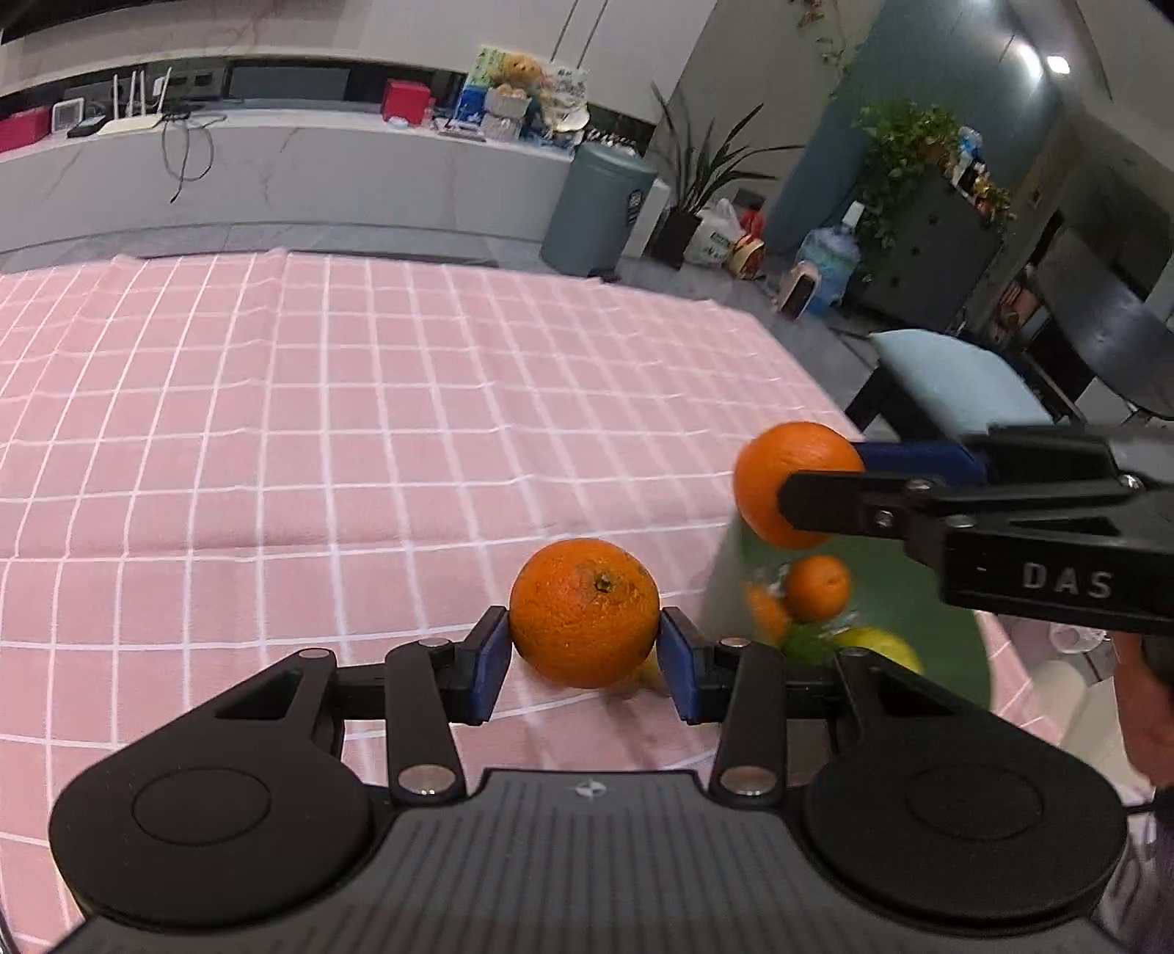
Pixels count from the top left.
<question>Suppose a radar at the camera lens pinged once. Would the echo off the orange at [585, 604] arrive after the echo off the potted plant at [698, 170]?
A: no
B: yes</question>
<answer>A</answer>
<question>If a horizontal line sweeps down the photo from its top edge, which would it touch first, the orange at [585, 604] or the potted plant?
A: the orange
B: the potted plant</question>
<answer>B</answer>
